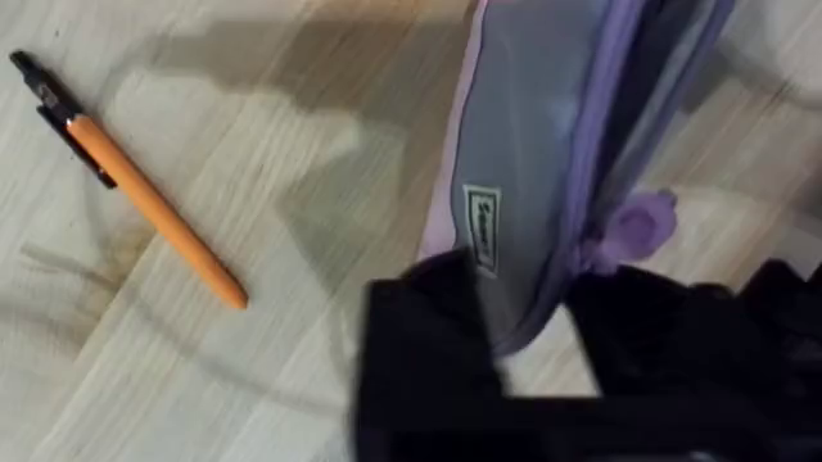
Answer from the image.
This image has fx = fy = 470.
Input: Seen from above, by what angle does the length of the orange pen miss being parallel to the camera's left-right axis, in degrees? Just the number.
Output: 55
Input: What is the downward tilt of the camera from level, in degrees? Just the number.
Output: 73
